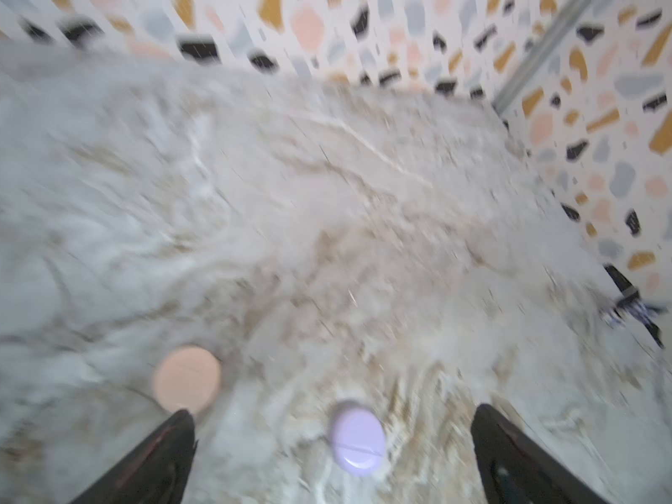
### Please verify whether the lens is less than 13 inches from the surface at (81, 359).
Yes

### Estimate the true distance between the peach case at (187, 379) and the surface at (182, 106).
13.5 inches

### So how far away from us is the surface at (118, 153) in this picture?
13.0 inches

